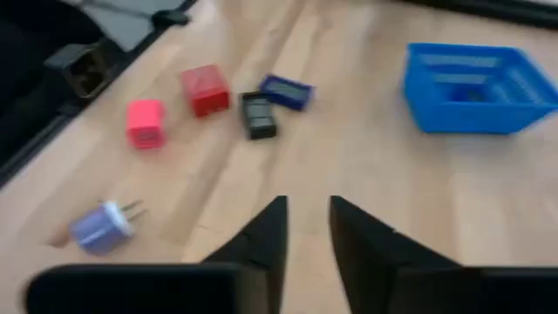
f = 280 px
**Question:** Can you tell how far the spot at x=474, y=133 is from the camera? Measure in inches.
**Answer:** It's roughly 13.5 in from the lens.

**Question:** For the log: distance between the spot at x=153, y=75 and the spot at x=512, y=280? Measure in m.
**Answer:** Estimated: 0.403 m.

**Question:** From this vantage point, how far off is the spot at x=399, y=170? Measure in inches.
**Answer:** The spot at x=399, y=170 sits about 11.9 in away.

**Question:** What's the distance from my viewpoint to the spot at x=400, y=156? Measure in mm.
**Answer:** Around 314 mm.

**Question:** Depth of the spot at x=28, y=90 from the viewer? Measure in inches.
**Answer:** The camera is 13.3 in from the spot at x=28, y=90.

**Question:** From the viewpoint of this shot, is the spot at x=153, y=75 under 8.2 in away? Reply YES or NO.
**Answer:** NO

